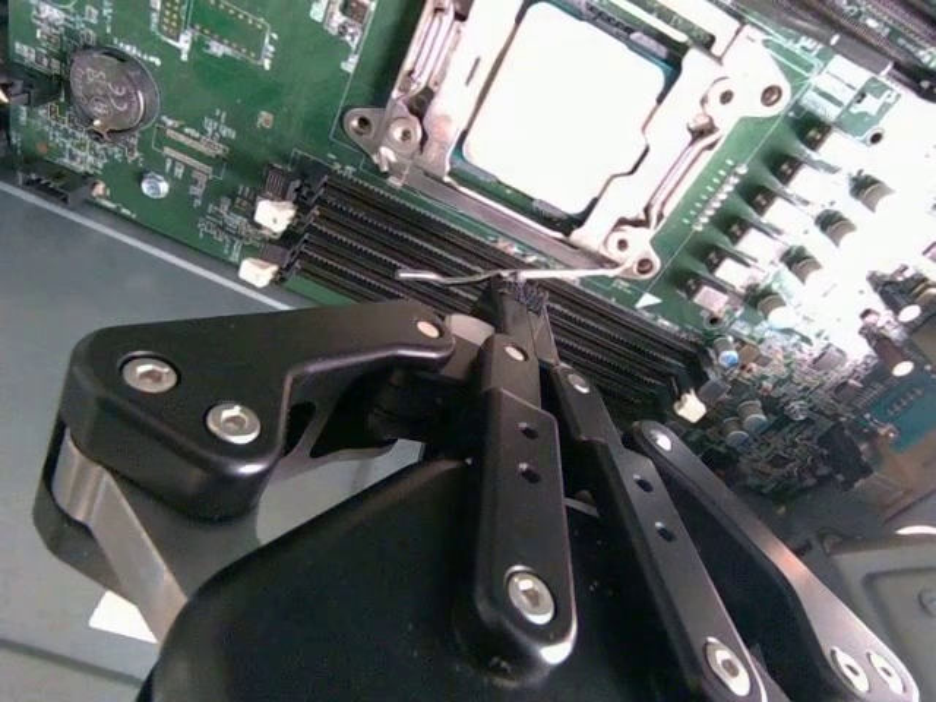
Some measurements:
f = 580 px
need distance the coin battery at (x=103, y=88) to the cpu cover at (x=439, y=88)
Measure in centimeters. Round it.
9 centimeters

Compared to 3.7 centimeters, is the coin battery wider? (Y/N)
N

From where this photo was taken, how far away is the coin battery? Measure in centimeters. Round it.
16 centimeters

